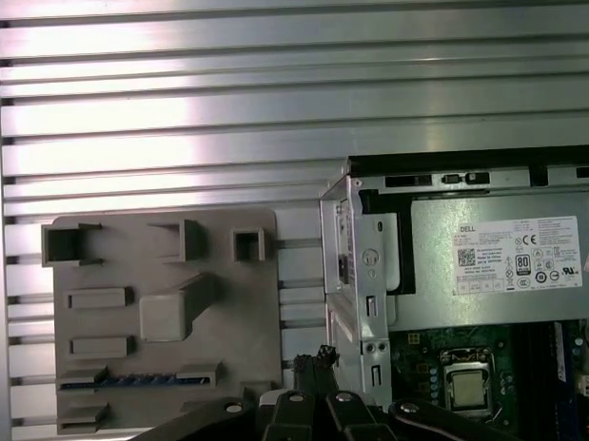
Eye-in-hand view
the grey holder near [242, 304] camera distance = 367 mm.
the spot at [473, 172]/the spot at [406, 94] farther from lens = The spot at [406, 94].
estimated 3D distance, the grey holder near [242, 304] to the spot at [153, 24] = 298 mm.
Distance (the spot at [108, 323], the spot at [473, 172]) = 341 mm.
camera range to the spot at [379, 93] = 386 mm.
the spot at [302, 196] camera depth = 379 mm.
